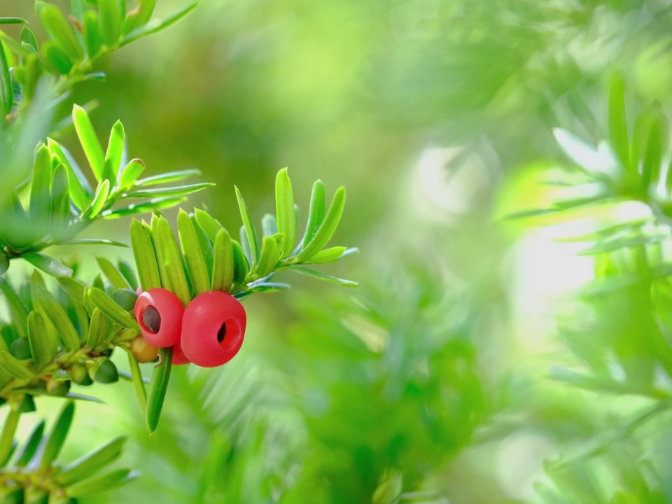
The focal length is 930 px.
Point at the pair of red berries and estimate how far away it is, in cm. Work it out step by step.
Location: (192, 325)
Opposite edges: (134, 312), (243, 337)
Span in the image = sqrt((243 - 134)^2 + (337 - 312)^2) = 112 px
Real span ≈ 1.6 cm
Depth = focal length * real span / span in the image = 930 * 1.6 / 112 = 13.3 cm
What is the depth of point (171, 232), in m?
0.132
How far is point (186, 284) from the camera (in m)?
0.136
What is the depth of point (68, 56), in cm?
14.9
